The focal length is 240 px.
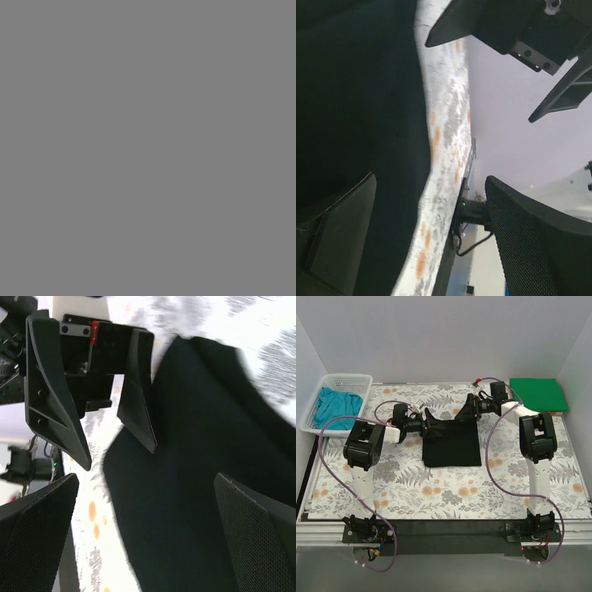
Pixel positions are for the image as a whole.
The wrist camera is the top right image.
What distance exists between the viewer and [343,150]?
15.5 centimetres

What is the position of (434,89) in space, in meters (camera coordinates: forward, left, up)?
(0.388, 0.016, 0.093)

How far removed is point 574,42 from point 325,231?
0.220 meters

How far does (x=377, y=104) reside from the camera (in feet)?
0.628

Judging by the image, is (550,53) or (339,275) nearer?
(339,275)

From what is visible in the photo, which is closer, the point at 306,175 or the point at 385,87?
the point at 306,175

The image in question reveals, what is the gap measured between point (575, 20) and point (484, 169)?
2.506 ft

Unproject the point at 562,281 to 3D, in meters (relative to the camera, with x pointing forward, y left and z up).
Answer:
(0.066, -0.032, -0.036)

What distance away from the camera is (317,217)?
3.11 inches

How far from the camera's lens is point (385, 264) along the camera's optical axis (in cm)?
21.7

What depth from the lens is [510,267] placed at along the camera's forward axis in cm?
10.3

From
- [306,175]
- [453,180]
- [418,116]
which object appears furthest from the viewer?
[453,180]

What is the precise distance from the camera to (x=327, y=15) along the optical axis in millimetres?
139

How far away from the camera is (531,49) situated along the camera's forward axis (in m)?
0.215

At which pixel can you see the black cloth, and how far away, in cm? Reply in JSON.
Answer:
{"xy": [330, 93], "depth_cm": 14.2}

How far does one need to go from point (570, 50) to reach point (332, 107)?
19.0 cm

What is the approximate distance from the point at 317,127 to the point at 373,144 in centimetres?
5.8

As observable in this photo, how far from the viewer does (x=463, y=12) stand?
0.621 ft
